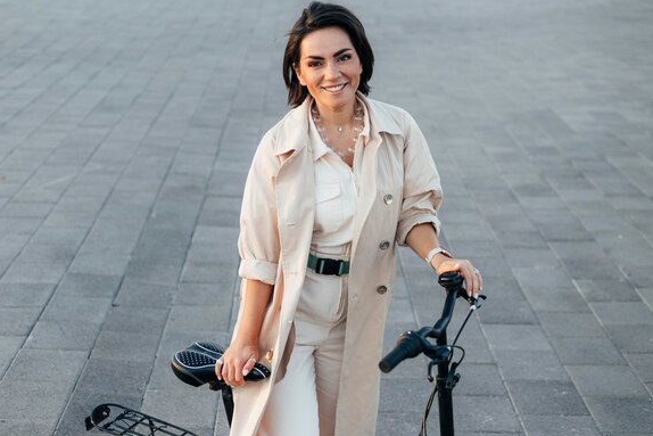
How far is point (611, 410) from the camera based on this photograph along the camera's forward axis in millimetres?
4456

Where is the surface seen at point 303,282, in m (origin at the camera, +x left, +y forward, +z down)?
(0.07, 2.87, 0.20)

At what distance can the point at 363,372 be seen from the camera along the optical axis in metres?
3.06

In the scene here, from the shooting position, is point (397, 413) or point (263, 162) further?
point (397, 413)

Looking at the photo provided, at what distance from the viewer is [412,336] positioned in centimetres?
229

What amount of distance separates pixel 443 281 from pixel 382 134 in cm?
60

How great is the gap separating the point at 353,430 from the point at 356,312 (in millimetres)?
463

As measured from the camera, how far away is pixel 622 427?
170 inches

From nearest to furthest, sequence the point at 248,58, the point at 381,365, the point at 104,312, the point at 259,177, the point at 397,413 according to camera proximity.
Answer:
the point at 381,365, the point at 259,177, the point at 397,413, the point at 104,312, the point at 248,58

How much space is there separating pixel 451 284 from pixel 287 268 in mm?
567

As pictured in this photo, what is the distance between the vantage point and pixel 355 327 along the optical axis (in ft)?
9.77

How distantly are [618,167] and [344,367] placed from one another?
573 cm

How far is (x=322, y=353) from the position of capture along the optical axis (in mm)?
3058

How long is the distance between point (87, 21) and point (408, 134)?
12.4 m

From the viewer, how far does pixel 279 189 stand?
284cm

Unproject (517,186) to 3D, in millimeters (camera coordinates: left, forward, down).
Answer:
(-1588, 7624, -265)

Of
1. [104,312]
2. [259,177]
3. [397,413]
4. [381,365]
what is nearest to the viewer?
[381,365]

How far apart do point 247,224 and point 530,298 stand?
10.3ft

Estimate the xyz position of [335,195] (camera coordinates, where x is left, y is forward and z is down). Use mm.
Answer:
(-27, 2878, -72)

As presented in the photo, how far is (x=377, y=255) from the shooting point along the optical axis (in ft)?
9.61

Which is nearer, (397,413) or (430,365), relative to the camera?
(430,365)

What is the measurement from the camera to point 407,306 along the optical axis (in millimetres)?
5521

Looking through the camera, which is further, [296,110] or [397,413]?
[397,413]
